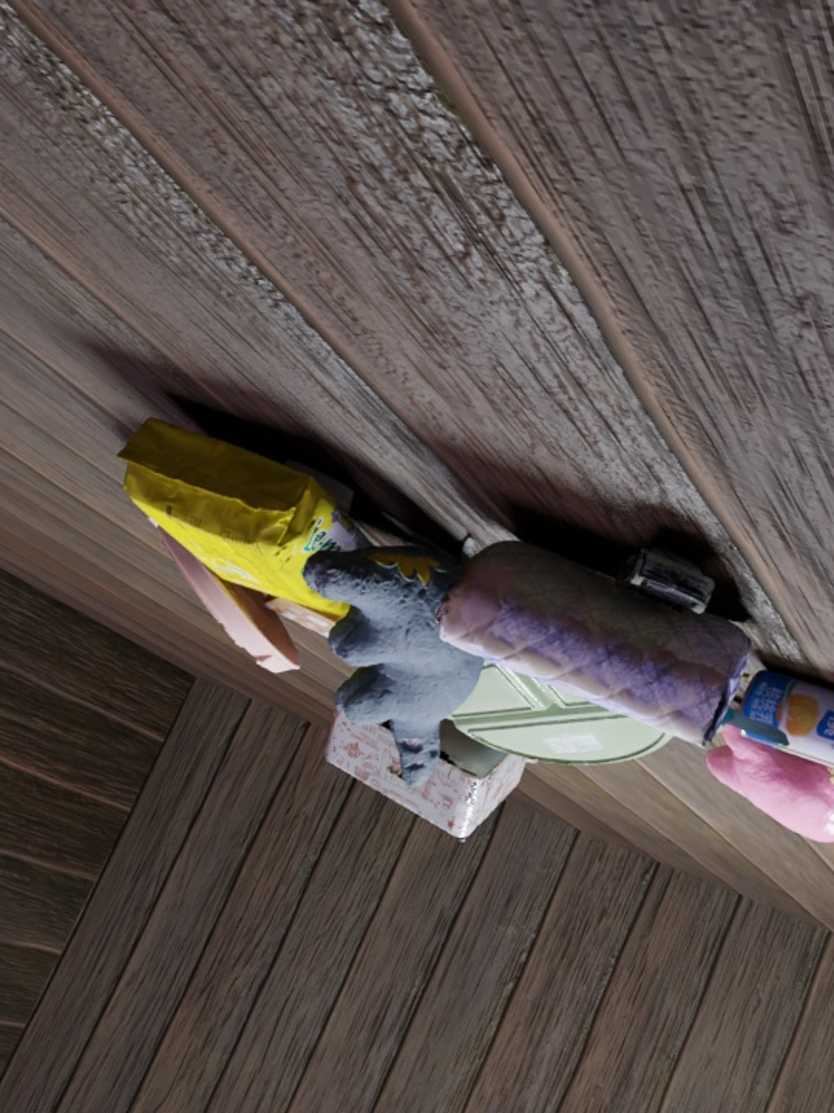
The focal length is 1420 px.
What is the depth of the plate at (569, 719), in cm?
125.7
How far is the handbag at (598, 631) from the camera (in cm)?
94.3
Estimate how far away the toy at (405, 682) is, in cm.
112.5
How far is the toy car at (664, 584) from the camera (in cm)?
87.4
